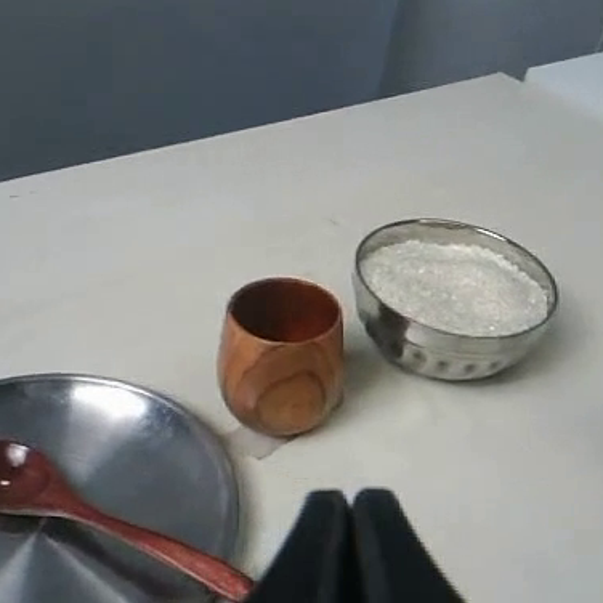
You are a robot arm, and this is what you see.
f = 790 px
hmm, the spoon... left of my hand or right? Left, that's it.
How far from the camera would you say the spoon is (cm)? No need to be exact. It's about 41 cm away.
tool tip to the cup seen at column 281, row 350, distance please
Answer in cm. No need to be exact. About 31 cm straight-line.
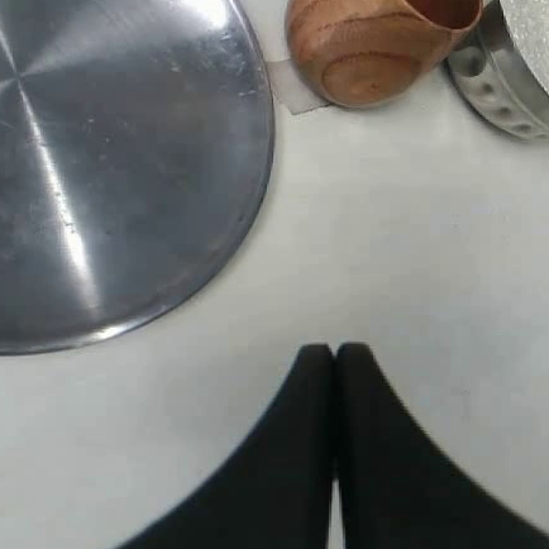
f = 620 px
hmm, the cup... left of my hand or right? Right, that's it.
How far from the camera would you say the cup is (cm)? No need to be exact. It's about 26 cm away.
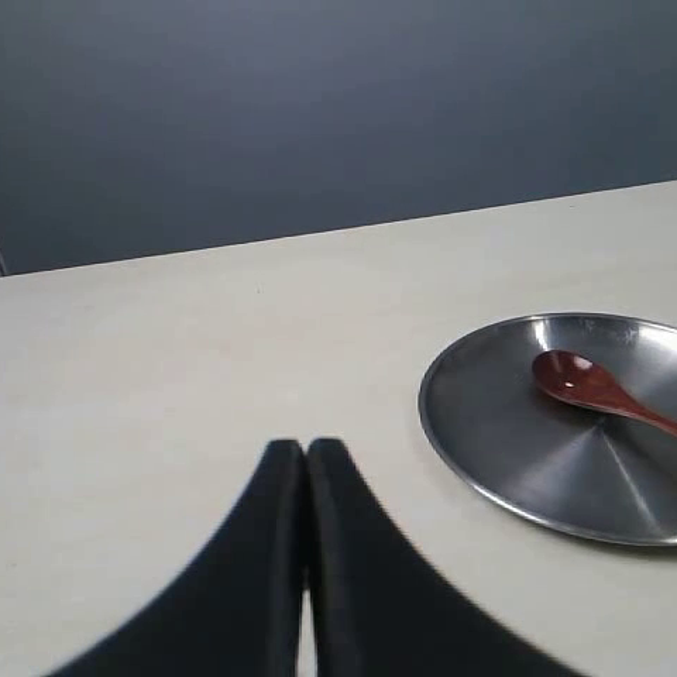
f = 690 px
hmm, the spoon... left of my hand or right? Right, that's it.
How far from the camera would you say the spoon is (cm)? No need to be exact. It's about 43 cm away.
